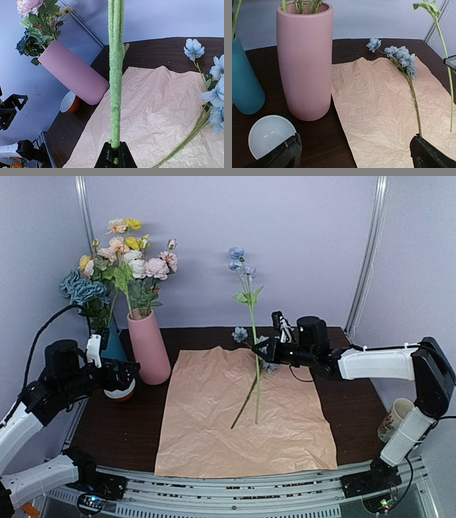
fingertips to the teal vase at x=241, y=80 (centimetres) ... 28
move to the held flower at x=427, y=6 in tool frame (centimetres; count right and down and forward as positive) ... (20, -14, 30)
